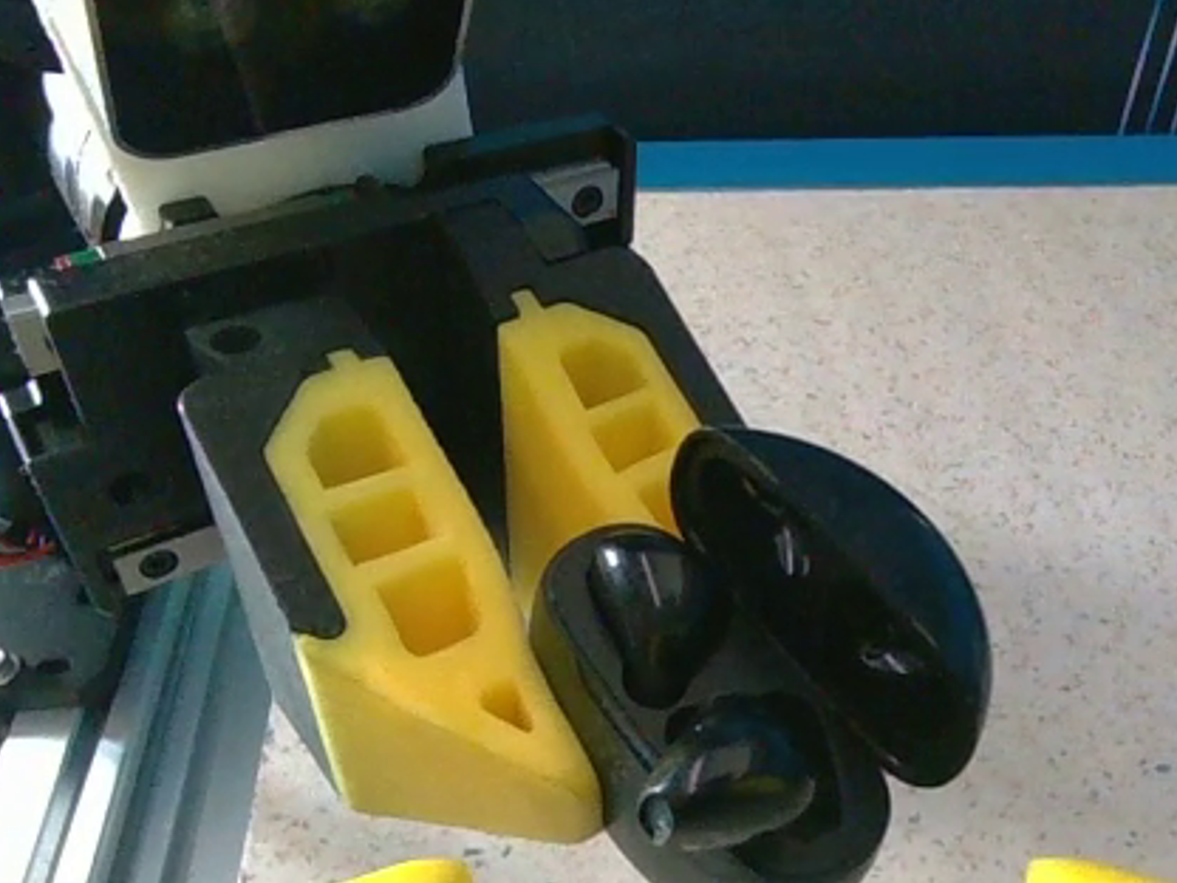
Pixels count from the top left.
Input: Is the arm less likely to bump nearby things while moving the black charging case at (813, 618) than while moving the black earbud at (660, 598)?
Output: no
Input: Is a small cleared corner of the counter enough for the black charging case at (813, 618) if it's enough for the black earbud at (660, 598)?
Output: no
